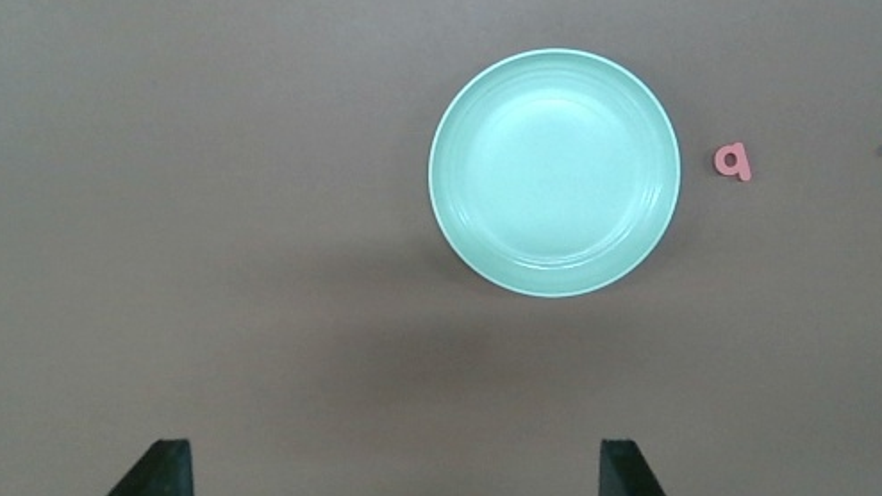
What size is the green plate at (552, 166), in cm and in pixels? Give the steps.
True size ≈ 19.6 cm
Opposite edges: (465, 261), (643, 83)
Apparent size = √((643 − 465)² + (261 − 83)²) = 252 px
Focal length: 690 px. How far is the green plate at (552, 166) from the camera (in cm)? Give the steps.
Distance from the camera = focal length × true size / apparent size = 690 × 19.6 / 252 = 53.7 cm
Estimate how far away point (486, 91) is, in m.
0.549
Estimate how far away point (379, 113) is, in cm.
56.9
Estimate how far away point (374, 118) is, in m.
0.570
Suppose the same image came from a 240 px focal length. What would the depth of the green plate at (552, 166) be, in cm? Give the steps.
Distance from the camera = focal length × true size / apparent size = 240 × 19.6 / 252 = 18.7 cm
